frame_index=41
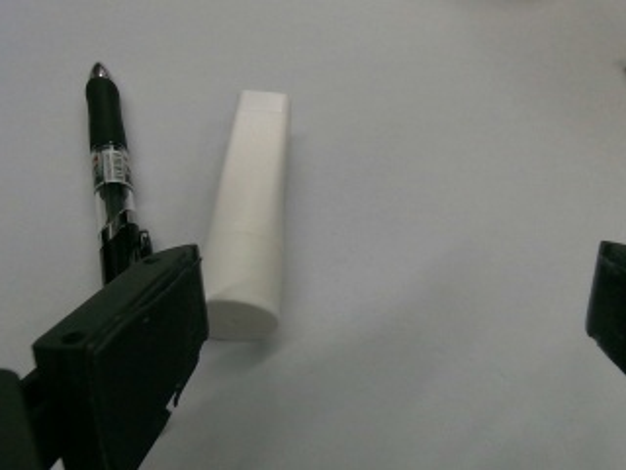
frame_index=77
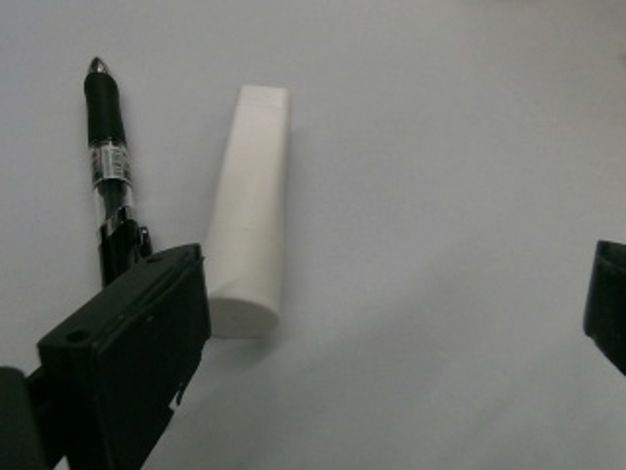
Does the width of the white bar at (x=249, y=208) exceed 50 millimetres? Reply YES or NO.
NO
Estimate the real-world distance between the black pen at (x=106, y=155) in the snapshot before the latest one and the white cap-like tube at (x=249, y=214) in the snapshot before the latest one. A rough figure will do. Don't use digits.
sixty-one millimetres
